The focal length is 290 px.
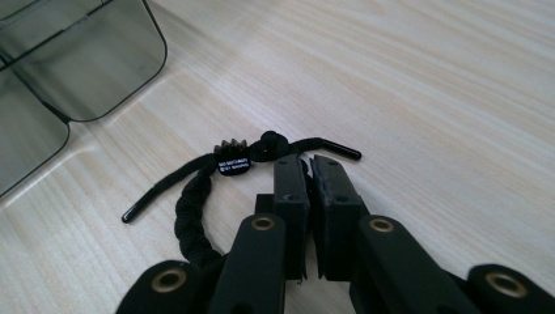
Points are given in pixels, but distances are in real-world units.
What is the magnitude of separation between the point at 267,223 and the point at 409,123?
0.307 ft

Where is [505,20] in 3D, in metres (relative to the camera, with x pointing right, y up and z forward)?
(0.126, 0.075, 0.156)

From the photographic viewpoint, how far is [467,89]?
0.138 meters

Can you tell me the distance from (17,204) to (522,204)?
21.6cm

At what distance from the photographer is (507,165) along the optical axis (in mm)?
119

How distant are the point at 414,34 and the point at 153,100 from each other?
14.6 cm

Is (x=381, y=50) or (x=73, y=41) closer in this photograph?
(x=381, y=50)

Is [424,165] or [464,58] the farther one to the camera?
[464,58]

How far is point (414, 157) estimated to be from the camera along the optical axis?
124 mm

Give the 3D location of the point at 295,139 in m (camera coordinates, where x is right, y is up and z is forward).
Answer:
(0.008, 0.008, 0.133)

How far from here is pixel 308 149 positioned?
0.420 feet

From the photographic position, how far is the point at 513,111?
0.130m

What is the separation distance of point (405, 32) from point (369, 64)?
0.105 ft

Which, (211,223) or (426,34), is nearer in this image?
(211,223)

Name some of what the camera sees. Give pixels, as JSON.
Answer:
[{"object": "black braided cord bracelet", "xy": [196, 196]}]

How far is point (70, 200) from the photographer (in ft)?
0.418

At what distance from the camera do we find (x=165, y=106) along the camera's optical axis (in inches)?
5.78

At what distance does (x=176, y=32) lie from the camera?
172 mm
